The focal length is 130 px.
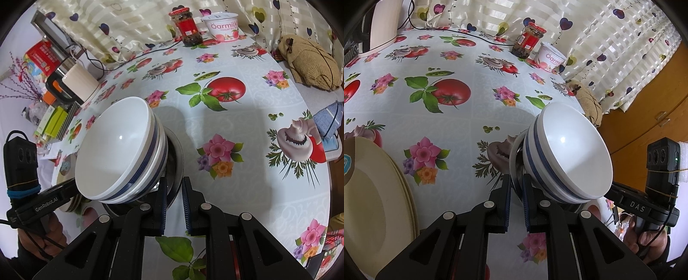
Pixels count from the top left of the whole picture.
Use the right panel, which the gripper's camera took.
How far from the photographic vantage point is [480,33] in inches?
14.63

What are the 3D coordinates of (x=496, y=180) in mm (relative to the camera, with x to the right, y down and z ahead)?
(-23, 43, 155)

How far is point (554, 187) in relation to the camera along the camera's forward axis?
0.098 meters

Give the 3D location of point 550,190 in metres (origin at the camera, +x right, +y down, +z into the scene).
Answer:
(0.029, 0.038, 0.103)

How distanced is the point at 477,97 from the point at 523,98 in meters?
0.099

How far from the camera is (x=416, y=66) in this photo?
169 mm

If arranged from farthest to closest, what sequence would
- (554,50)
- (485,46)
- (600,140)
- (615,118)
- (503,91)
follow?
(615,118)
(554,50)
(485,46)
(503,91)
(600,140)

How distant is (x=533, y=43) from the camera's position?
1.114 feet

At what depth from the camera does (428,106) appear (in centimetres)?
15.3

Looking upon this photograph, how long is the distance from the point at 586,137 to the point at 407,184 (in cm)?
21.0

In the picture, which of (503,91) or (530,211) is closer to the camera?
(530,211)

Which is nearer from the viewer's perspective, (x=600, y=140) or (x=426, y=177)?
(x=426, y=177)

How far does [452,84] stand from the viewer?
0.191m

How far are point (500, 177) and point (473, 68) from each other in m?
0.228

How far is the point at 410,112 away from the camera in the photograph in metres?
0.135

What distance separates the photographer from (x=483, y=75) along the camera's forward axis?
0.239 metres

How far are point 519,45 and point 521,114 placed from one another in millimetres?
292
